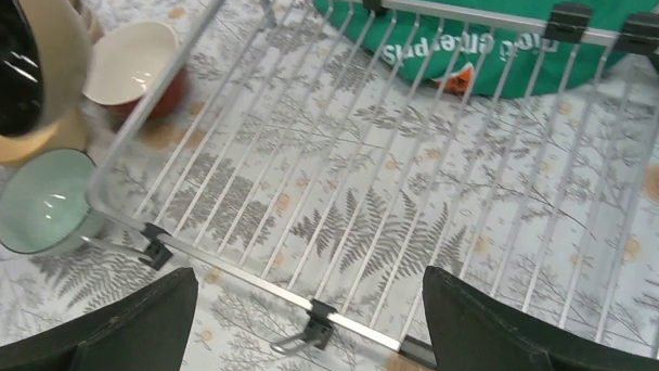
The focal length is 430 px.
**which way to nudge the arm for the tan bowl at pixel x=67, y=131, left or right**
Left

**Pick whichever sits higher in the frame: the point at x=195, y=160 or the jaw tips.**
The point at x=195, y=160

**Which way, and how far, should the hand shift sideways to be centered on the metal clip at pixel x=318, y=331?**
5 millimeters to the right

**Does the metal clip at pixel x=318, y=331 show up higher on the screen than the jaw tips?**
No

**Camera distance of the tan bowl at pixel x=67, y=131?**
441 millimeters

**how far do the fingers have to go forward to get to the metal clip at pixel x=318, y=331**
56 millimeters

